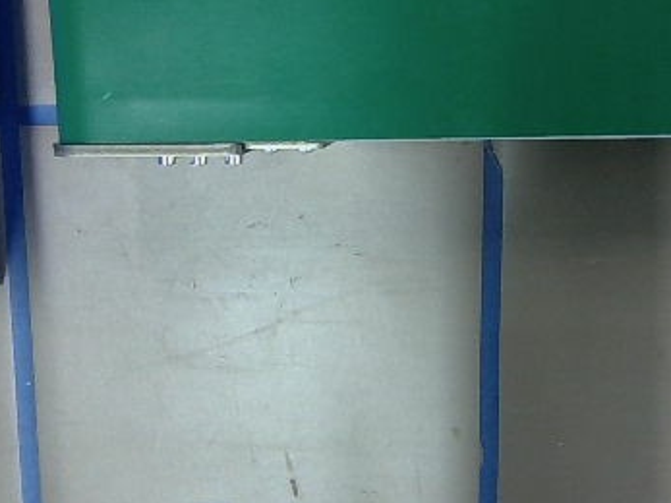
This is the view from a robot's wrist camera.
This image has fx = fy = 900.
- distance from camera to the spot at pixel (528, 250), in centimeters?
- Around 44.7 centimeters.
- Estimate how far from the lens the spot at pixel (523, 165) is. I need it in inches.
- Around 17.3 inches.
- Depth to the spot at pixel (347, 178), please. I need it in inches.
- Around 17.8 inches.
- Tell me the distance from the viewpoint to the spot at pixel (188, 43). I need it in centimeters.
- Around 37.8 centimeters.
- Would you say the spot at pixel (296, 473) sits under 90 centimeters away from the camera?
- Yep.
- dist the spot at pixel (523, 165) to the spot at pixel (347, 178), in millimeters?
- Around 88 millimeters.
